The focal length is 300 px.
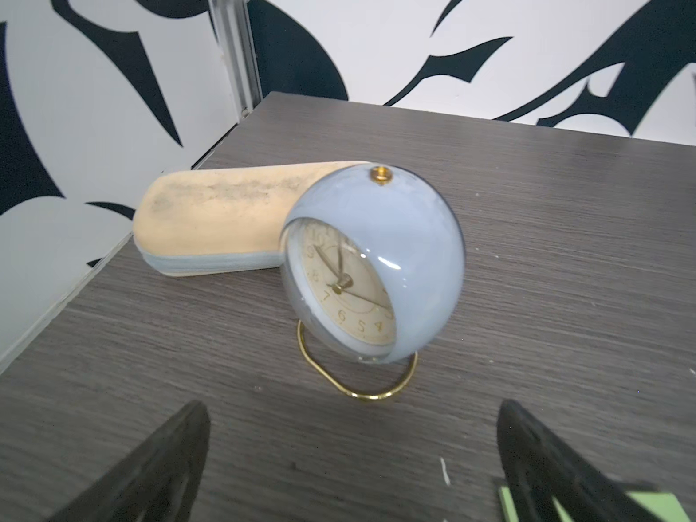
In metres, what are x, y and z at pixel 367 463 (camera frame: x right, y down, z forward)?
(0.009, 0.087, 0.140)

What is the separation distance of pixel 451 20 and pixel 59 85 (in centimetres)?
39.4

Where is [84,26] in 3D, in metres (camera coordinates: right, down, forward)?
(-0.222, -0.184, 0.242)

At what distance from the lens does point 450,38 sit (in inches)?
13.91

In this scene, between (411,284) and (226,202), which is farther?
(226,202)

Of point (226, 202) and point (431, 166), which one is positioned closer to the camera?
point (226, 202)

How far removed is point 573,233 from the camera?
248 mm

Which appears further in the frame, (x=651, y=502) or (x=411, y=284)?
(x=651, y=502)

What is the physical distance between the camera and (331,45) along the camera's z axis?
386mm

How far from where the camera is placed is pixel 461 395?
16.1cm

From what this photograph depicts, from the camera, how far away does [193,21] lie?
0.34 metres

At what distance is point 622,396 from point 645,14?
380 millimetres

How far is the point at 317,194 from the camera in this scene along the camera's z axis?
12.3cm

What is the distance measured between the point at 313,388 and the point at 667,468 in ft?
0.56

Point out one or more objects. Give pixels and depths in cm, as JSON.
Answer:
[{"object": "table", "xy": [557, 226], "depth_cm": 25.3}, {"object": "tan case", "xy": [225, 220], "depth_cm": 17.9}, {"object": "blue clock", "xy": [373, 267], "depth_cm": 10.7}]

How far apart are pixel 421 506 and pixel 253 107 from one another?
473 millimetres

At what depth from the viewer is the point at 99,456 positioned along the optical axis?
139 mm

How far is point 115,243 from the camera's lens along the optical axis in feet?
0.98
